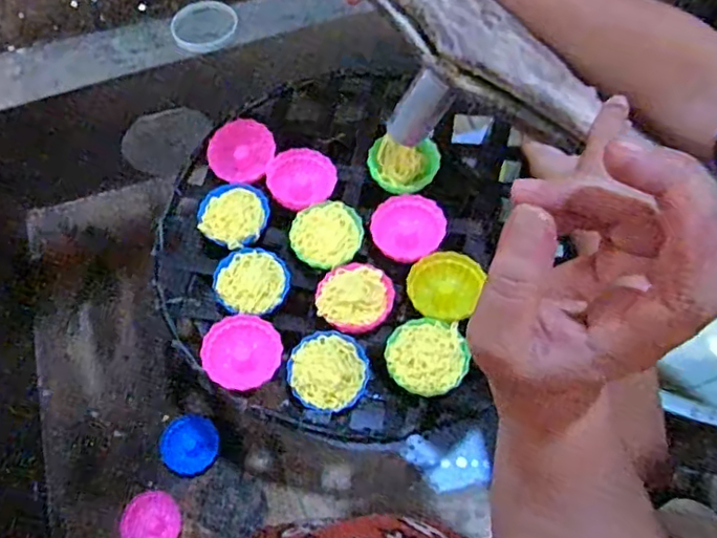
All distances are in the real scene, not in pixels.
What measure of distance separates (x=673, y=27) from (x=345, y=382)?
31.0cm

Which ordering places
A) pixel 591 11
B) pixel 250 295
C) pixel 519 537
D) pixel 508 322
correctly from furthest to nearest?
1. pixel 250 295
2. pixel 591 11
3. pixel 519 537
4. pixel 508 322

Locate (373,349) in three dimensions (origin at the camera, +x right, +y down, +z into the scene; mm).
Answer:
(11, 65, 501)

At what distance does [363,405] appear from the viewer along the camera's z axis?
485 millimetres

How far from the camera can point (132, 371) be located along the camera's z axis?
2.375ft

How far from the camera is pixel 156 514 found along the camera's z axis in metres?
0.626

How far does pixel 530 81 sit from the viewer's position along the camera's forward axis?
1.379 feet

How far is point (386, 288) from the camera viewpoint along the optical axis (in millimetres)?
507

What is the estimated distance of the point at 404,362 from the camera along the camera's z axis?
0.477m

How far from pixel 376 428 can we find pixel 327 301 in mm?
106

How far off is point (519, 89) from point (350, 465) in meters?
0.417

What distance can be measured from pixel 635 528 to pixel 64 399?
1.967 ft

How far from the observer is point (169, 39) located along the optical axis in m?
0.827

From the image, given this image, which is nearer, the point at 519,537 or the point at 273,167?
the point at 519,537

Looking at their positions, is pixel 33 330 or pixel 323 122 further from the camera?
pixel 33 330

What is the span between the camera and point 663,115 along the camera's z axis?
1.354 ft

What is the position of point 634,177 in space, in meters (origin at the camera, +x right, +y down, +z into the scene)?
(0.086, -0.028, 0.208)

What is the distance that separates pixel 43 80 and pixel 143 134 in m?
0.160

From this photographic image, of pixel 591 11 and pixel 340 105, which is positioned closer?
pixel 591 11

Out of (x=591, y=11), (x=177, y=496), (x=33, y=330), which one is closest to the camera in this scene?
(x=591, y=11)

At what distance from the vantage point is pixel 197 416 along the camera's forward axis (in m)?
0.681

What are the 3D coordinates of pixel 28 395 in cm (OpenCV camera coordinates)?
(-38.2, 14.7, 68.3)
